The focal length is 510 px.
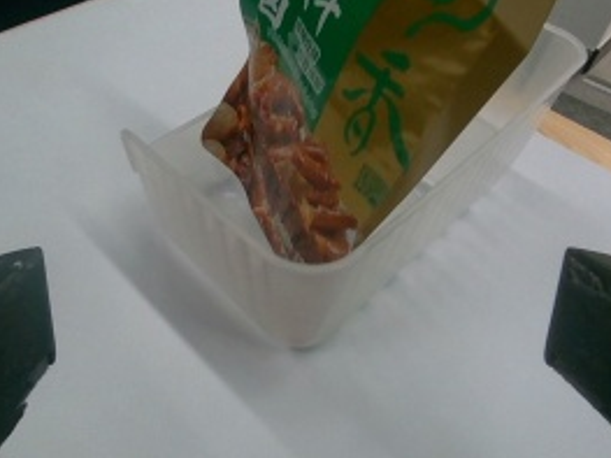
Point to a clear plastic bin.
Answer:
(321, 270)

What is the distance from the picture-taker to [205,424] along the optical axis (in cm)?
23.6

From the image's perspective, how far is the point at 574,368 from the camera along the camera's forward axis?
85 millimetres

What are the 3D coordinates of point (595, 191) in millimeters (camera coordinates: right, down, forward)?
(192, -25, 356)

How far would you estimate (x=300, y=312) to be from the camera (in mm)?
219

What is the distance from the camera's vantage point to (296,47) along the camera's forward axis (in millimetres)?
222

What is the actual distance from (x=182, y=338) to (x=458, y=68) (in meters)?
0.188

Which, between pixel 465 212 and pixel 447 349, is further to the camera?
pixel 465 212

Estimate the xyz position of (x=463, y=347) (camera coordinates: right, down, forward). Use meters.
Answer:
(0.082, 0.063, 0.275)

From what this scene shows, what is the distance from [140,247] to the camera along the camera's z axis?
0.297 m

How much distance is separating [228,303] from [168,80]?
0.215m

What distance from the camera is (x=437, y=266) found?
30.6 centimetres

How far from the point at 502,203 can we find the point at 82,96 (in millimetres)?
317

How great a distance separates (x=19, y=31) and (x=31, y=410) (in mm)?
354

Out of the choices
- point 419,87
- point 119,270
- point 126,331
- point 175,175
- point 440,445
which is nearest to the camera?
point 419,87

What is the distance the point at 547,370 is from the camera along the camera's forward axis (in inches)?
10.67

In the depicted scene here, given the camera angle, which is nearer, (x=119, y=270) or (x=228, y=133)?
(x=119, y=270)

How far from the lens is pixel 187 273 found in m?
0.288
